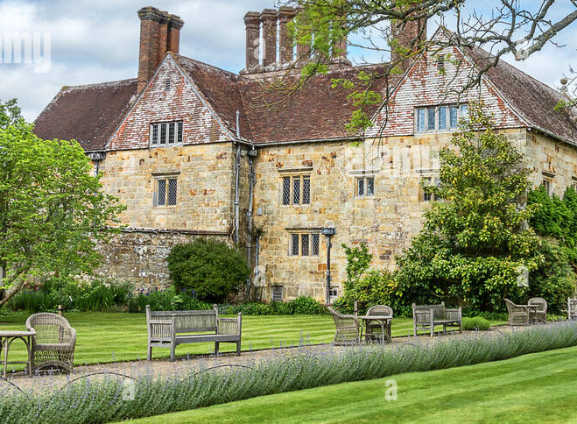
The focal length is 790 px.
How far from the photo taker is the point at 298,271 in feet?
106

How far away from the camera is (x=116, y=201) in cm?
2579

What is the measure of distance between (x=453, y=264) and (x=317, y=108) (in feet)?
36.8

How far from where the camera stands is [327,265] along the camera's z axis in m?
30.2

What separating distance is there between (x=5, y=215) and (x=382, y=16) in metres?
14.9

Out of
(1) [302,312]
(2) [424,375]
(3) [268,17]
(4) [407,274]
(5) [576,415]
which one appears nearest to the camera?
(5) [576,415]

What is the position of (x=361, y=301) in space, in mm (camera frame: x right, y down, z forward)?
(2535, 3117, 27264)

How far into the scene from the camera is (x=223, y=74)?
3760cm

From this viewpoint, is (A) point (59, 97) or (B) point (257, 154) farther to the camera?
(A) point (59, 97)

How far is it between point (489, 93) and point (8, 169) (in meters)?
16.1

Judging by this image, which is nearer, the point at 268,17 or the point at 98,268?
the point at 98,268

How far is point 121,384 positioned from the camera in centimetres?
1002

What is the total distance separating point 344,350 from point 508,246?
13186 mm

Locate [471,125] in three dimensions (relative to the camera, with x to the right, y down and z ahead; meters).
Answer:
(6.38, -3.02, 26.93)

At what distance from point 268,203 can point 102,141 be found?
8.96 metres

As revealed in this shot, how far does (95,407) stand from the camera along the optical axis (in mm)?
9260

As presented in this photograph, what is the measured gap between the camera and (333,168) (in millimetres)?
32006

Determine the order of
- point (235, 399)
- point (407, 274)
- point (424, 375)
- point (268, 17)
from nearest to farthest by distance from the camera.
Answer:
point (235, 399) → point (424, 375) → point (407, 274) → point (268, 17)

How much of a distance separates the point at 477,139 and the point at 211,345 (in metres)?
13.5

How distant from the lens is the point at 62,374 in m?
12.3

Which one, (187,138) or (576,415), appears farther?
(187,138)

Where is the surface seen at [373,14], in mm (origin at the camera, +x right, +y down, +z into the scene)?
(1320, -3066, 12129)

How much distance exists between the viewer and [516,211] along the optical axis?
82.6 feet
